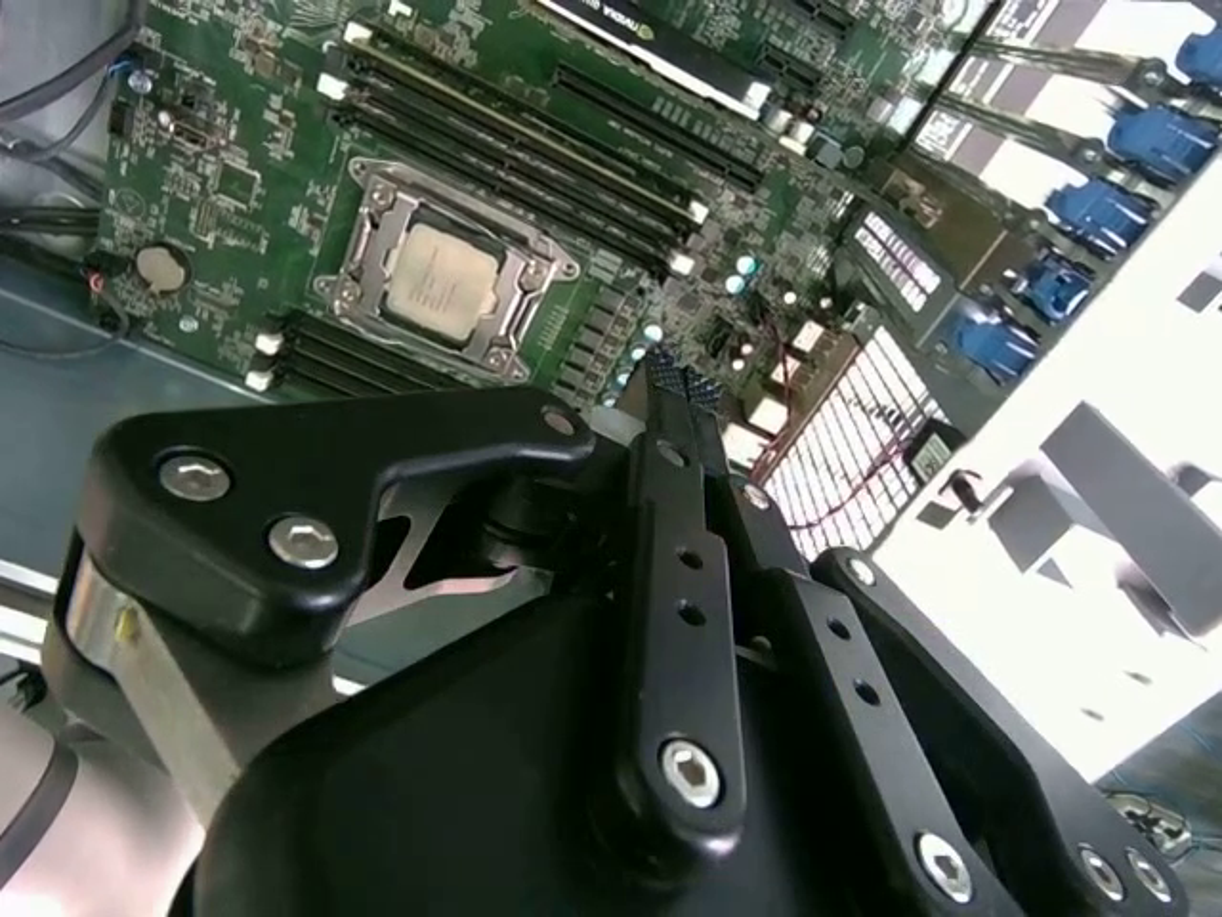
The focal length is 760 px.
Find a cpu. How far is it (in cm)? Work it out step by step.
Location: (442, 283)
Endpoints: (396, 262), (490, 309)
Size in the image = √((490 − 396)² + (309 − 262)²) = 105 px
Actual size ≈ 4.4 cm
Distance = focal length × actual size / size in the image = 760 × 4.4 / 105 = 31.8 cm
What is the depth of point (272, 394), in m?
0.36
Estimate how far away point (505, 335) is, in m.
0.34
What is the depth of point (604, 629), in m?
0.09
